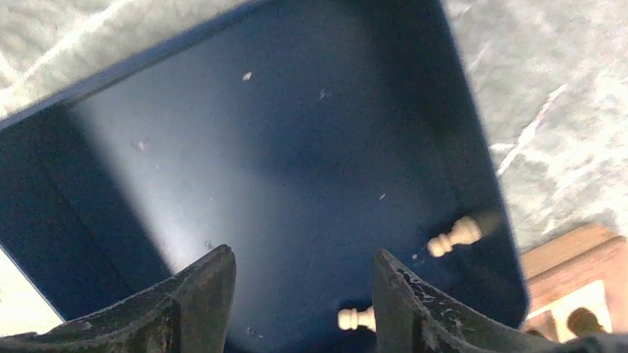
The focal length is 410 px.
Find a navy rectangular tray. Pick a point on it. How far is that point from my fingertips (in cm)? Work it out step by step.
Where the fingertips would meet: pixel (301, 251), depth ≈ 14.9 cm
Navy rectangular tray: pixel (203, 118), depth ≈ 19.6 cm
Forward = object depth - fingertip depth = 19.6 - 14.9 = 4.7 cm
Right of the fingertips ≈ -5.0 cm
Down from the fingertips ≈ -5.9 cm
Total distance = sqrt(forward^2 + right^2 + down^2) = sqrt(4.7^2 + (-5.0)^2 + (-5.9)^2) = 9.0 cm
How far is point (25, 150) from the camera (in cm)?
18.0
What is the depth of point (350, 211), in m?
0.222
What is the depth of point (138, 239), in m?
0.211
